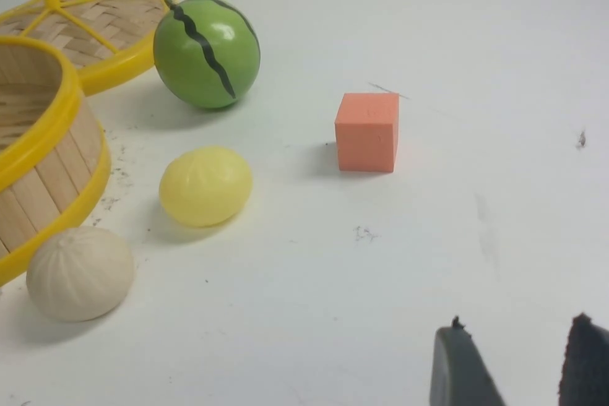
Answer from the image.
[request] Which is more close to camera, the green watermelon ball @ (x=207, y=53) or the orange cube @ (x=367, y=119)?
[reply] That would be the orange cube.
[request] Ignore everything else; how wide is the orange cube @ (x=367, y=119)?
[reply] Close to 3.5 cm.
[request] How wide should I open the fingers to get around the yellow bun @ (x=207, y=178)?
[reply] I'd say 5.3 cm.
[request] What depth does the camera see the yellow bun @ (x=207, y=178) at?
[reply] Its depth is about 30.5 cm.
